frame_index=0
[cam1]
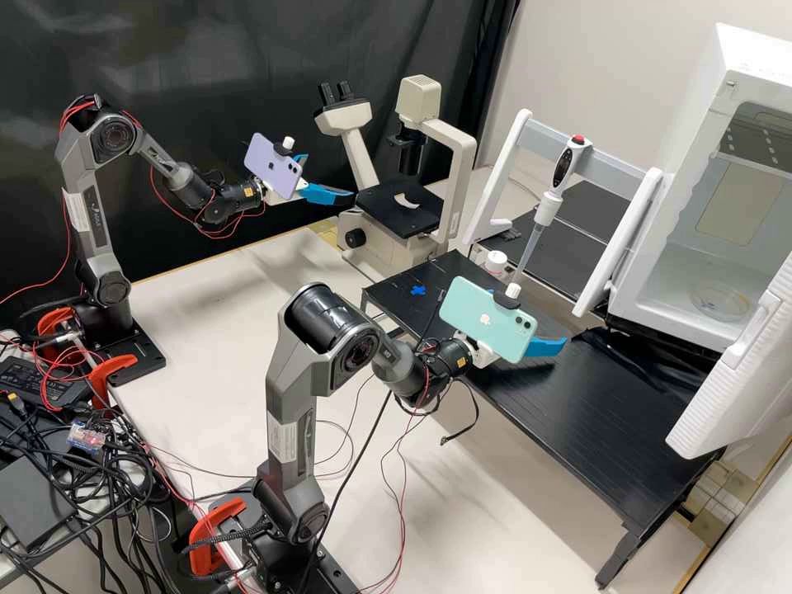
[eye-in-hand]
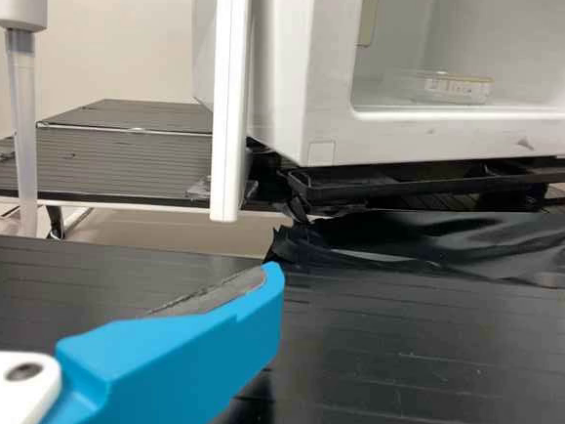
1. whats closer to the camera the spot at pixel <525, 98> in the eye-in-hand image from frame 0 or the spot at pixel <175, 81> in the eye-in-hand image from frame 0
The spot at pixel <525, 98> in the eye-in-hand image from frame 0.
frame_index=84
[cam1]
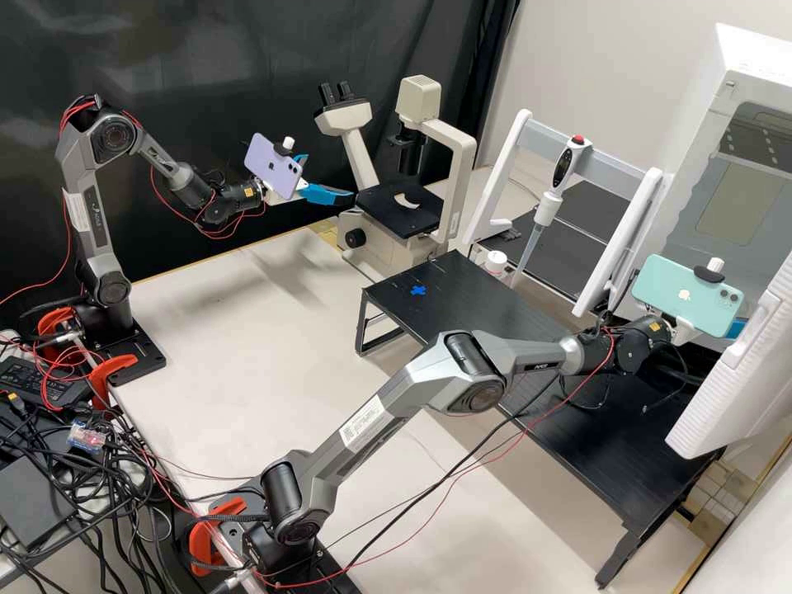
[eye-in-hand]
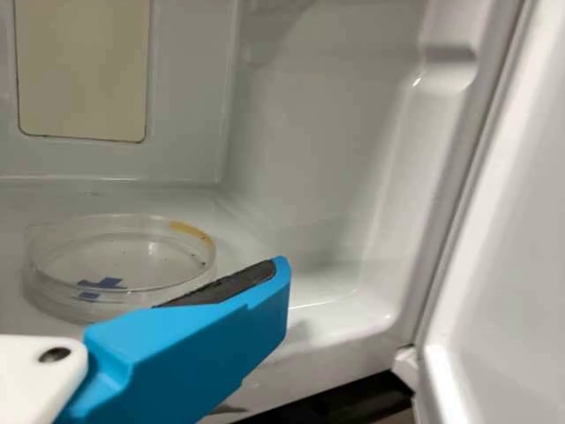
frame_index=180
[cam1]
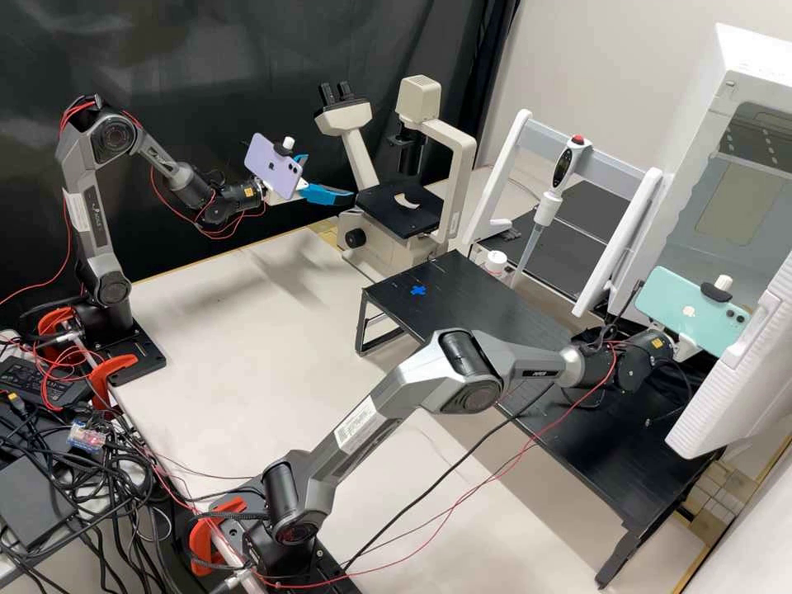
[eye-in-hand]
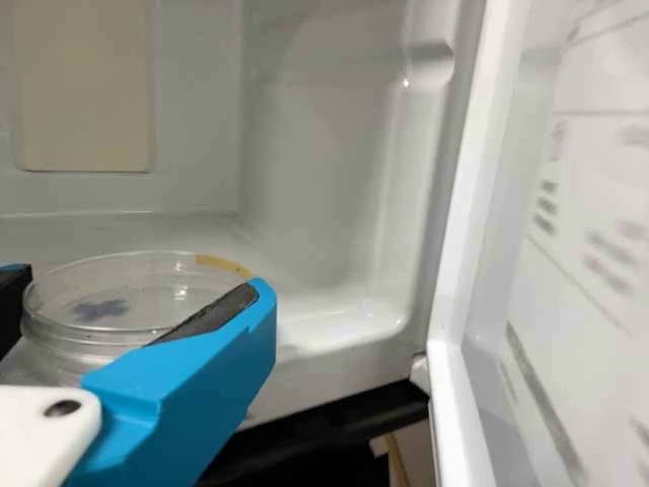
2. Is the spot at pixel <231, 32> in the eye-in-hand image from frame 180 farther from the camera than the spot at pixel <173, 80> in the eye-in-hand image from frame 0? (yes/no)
No.
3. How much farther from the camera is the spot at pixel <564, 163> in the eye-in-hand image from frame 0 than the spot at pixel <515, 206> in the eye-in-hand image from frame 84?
23.3cm.
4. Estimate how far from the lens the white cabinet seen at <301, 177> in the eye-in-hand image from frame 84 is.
29.6cm.
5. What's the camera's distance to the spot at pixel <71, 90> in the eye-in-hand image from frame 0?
106.8cm.
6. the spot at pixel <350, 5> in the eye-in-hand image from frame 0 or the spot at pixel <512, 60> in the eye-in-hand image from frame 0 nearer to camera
The spot at pixel <350, 5> in the eye-in-hand image from frame 0.
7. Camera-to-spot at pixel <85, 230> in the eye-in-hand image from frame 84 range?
24.4cm.
